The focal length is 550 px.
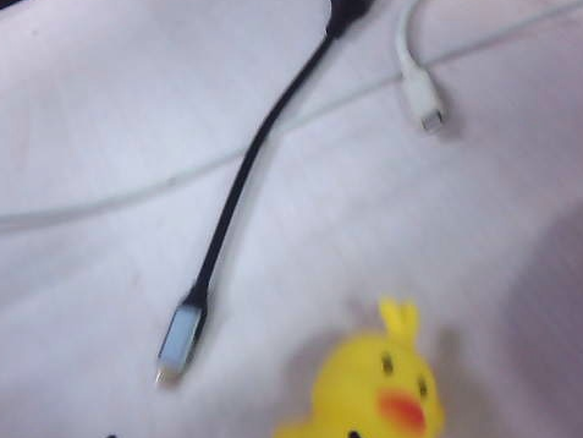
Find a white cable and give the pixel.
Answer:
(424, 93)

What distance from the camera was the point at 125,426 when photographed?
0.621 ft

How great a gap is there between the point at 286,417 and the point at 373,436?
45 millimetres

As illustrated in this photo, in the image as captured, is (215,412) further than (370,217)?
No

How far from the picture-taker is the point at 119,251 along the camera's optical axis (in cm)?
22.7

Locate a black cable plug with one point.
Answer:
(180, 343)

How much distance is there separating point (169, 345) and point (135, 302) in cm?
2.8

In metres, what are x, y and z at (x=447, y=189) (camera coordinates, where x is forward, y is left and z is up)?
(0.216, -0.061, 0.012)

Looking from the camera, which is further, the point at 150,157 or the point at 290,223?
the point at 150,157

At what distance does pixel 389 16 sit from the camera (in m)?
0.271

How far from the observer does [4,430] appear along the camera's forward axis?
0.642 feet

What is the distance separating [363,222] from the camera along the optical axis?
214mm

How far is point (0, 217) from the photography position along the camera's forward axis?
0.246 metres

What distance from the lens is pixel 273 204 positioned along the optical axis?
8.88 inches

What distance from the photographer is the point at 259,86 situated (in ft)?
0.857

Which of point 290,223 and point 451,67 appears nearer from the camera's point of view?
point 290,223

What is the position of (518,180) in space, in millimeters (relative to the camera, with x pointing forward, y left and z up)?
(213, -87, 15)

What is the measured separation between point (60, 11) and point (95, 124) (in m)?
0.096

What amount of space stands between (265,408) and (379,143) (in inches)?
4.54
